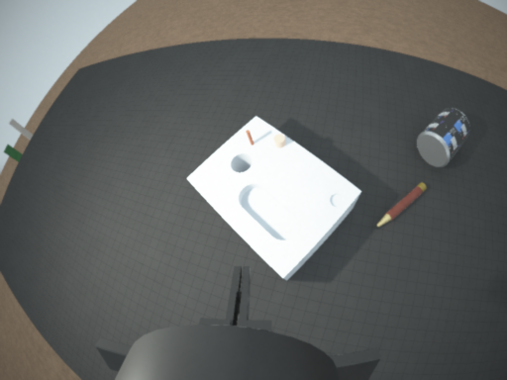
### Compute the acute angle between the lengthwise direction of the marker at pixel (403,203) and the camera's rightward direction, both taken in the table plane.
approximately 30°

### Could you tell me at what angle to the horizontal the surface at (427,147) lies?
approximately 90°

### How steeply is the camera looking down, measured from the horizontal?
approximately 63°

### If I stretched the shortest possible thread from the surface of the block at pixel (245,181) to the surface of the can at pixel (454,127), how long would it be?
approximately 7 inches

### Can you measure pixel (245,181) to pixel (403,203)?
approximately 10 inches

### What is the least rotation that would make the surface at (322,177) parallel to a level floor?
approximately 0°

